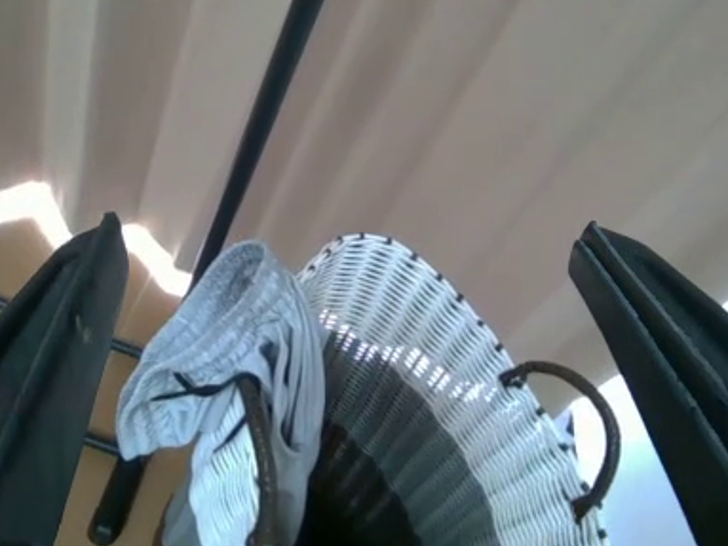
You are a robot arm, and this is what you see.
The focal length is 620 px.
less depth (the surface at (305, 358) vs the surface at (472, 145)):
the surface at (305, 358)
